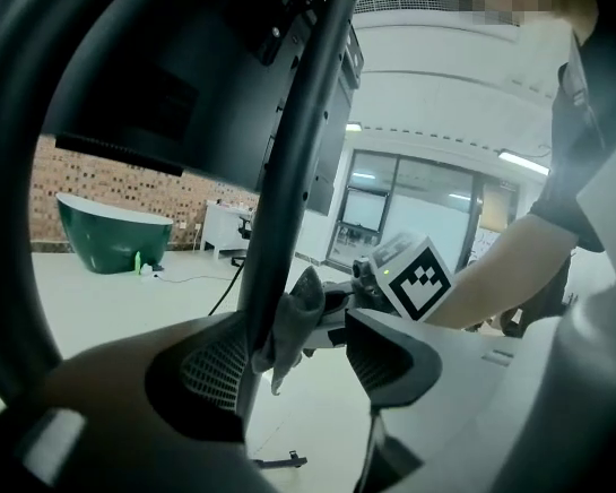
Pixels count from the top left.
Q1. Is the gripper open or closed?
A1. The gripper is open.

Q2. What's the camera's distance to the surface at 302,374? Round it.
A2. Its depth is about 1.0 metres.

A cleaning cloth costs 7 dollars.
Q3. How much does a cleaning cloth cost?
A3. A cleaning cloth costs 7 dollars.

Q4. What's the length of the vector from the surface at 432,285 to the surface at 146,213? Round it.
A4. 2.6 metres

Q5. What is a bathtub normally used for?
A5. Bathing.

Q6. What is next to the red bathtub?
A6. The bathtub is green, not red.

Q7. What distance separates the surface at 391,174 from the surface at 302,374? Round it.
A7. It comes to 3.7 metres.

